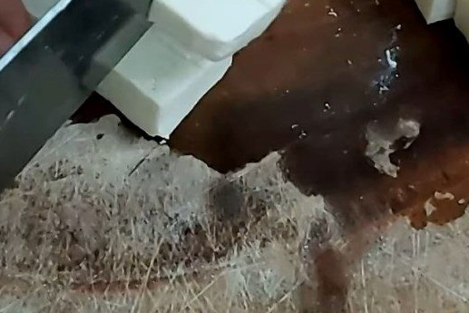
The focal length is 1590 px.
Q: Would you say the cut tofu cube at (160, 83) sits under 0.2 metres away from the camera? Answer yes or no.
A: no
Q: Find the depth of the point at (295, 188). Use metres.
A: roughly 0.356 metres
Q: Find the distance between the point at (64, 49) and the camera. Use metres.
A: roughly 0.321 metres
Q: Quick check: how far is the point at (64, 49) from the cut tofu cube at (160, 83)? Use metres.
A: roughly 0.034 metres
Q: Depth to the point at (310, 154), please. Use metres.
A: roughly 0.361 metres
Q: Tell me if the point at (91, 144) is nearer to the camera than 0.5 metres. Answer yes or no.
A: yes
